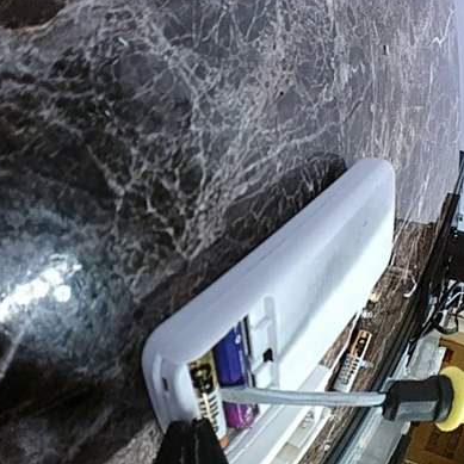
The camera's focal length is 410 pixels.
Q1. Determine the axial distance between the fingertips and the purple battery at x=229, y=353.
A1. About 10 millimetres

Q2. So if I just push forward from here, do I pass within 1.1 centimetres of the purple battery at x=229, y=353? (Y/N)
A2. N

